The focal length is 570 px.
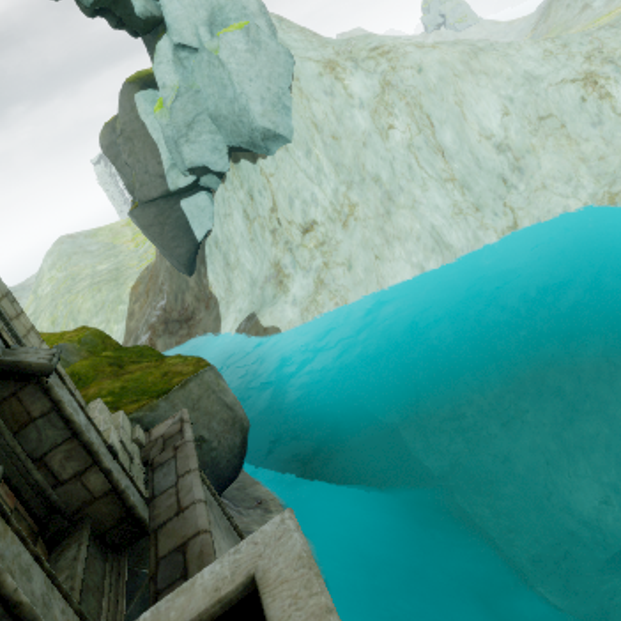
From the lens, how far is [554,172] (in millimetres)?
23776

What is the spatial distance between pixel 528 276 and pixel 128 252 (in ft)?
129

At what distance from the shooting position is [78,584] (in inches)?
266

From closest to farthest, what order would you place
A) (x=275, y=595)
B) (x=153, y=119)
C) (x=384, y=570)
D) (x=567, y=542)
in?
(x=275, y=595)
(x=384, y=570)
(x=567, y=542)
(x=153, y=119)

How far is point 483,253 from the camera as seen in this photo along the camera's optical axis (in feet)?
80.8

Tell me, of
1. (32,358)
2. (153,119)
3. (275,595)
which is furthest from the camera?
(153,119)

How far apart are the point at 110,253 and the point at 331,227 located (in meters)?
33.6

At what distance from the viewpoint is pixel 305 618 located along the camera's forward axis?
3454 mm

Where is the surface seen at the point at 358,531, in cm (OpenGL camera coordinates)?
(131, -566, -1622)

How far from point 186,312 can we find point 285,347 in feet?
32.5

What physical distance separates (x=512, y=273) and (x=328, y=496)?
1260 centimetres

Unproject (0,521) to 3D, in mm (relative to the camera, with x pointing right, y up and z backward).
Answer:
(-2419, -1587, -4918)

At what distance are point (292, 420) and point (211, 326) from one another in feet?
29.1

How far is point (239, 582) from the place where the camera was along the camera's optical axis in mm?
3977

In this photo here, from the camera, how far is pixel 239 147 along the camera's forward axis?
29116 millimetres

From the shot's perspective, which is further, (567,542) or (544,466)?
(544,466)

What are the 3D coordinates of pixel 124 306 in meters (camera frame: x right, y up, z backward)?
(-13.35, 0.60, -42.05)

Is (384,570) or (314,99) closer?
(384,570)

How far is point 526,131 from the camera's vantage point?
24.6m

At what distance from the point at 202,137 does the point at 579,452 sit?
2231 centimetres

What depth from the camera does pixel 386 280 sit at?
85.9 feet

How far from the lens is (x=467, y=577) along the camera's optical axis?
639 inches
